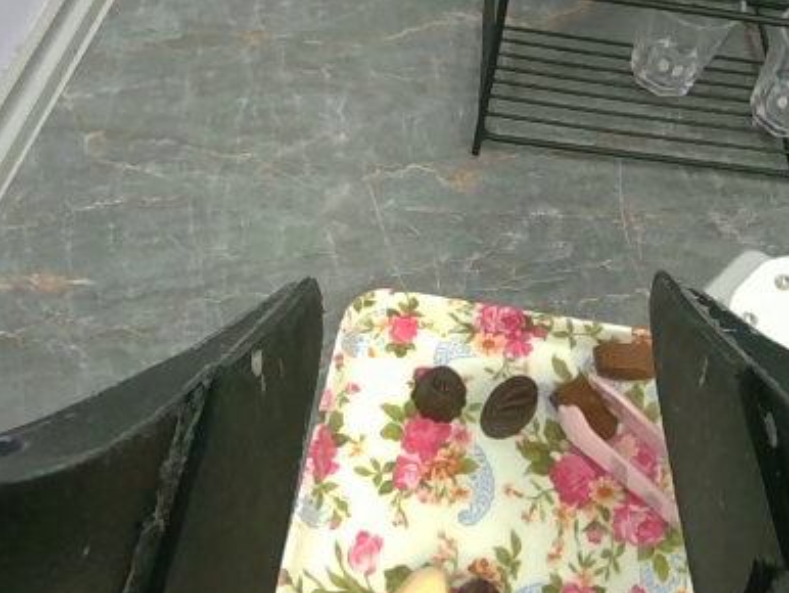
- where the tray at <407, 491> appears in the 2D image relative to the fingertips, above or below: below
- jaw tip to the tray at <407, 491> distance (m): 0.278
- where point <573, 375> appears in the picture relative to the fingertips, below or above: below
